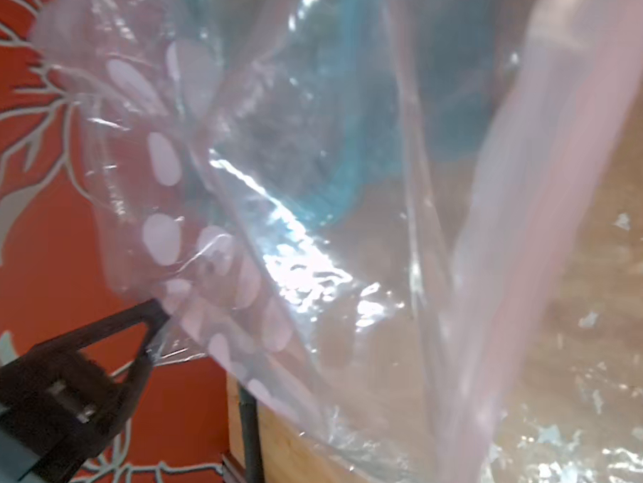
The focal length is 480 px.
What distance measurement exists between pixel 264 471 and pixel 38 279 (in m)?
0.353

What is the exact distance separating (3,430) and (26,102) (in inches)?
19.24

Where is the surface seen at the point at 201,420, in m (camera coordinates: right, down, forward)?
(-0.168, 0.253, 0.767)

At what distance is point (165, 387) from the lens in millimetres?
747

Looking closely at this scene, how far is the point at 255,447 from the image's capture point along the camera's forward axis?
0.611m

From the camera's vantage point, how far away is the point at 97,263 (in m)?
0.716

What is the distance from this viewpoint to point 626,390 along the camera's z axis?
178 mm

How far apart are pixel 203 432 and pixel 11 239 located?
334mm

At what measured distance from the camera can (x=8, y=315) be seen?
0.678 m

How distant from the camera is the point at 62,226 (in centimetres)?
70.0

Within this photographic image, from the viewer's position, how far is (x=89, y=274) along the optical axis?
0.713 m

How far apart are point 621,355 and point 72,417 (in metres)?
0.304

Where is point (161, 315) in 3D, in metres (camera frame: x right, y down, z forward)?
(-0.095, 0.045, 0.335)

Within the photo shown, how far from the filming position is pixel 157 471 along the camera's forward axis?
2.437ft

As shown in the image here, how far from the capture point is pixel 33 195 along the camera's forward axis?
0.688 meters

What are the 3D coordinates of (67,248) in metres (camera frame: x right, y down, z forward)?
(-0.302, 0.013, 0.703)
